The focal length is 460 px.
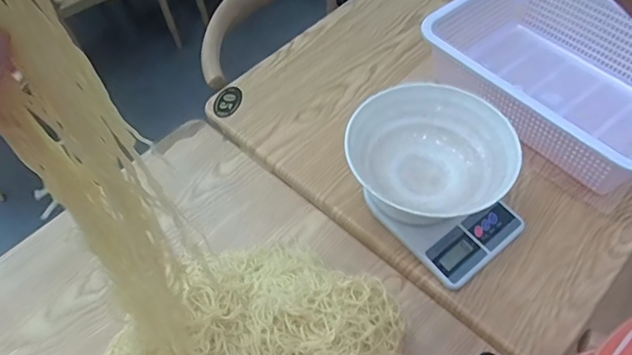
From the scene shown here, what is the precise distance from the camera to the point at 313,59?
909 millimetres

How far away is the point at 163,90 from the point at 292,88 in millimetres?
1193

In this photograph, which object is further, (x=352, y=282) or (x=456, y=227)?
(x=456, y=227)

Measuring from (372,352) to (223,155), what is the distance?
1.418 feet

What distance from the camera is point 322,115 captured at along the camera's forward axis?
2.623 feet

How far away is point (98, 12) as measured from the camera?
2.362m

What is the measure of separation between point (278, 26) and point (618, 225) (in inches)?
58.34

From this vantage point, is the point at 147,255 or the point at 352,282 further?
the point at 352,282

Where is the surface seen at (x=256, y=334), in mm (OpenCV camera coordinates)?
(-63, 165, 484)

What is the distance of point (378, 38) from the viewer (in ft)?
2.914

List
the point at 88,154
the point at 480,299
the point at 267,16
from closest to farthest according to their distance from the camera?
1. the point at 88,154
2. the point at 480,299
3. the point at 267,16

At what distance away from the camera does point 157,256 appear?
0.356 m

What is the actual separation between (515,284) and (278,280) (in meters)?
0.321

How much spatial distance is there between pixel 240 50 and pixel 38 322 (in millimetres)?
1411

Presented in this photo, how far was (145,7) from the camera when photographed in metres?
2.240

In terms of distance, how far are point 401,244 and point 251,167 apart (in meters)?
0.286

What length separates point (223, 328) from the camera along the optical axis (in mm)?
479

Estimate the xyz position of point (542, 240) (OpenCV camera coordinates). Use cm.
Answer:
(31.9, 8.8, 64.7)

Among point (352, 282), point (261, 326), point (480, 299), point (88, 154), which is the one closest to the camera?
point (88, 154)

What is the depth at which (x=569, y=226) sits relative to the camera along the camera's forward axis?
2.116 feet

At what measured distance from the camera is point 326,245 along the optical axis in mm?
683

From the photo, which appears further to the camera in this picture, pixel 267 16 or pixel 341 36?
pixel 267 16

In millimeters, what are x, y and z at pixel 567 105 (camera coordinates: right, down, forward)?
(428, -122, 783)
